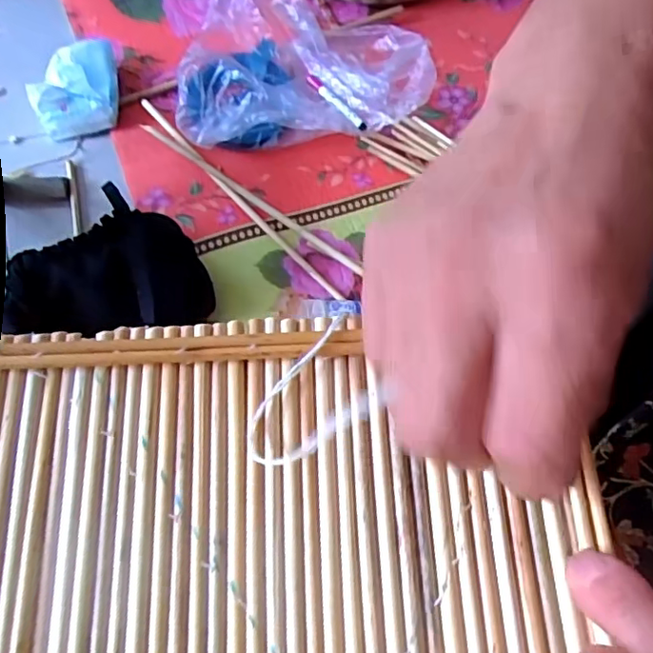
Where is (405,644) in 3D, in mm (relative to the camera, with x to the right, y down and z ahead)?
(24, 97, 181)

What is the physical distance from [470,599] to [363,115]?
70.5cm

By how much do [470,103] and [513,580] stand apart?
0.812 m

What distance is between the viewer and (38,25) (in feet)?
2.845

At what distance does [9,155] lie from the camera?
788 mm

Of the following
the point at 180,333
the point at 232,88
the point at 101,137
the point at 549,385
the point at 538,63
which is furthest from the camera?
the point at 101,137

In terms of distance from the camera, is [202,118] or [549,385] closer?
[549,385]

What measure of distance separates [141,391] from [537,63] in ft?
0.542

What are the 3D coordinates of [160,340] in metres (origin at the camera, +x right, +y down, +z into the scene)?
(-0.058, 0.005, 0.207)

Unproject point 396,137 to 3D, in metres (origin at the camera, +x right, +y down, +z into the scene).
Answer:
(0.096, -0.260, 0.813)

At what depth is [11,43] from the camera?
0.857 metres

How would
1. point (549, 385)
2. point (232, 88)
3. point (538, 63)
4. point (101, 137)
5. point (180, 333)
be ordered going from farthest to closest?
point (101, 137)
point (232, 88)
point (180, 333)
point (538, 63)
point (549, 385)

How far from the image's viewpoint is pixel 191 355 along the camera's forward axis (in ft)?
0.672

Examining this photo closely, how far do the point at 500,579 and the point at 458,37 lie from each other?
0.925 metres

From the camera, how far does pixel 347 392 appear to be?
210 millimetres

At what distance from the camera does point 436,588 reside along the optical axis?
7.38 inches

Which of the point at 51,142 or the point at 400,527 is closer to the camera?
the point at 400,527

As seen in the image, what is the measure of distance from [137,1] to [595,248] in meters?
0.970

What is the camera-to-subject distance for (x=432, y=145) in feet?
2.649

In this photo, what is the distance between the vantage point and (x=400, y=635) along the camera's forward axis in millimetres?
182

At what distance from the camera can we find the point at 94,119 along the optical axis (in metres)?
0.785

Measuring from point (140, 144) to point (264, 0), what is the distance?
9.69 inches

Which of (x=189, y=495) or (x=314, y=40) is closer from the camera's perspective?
(x=189, y=495)
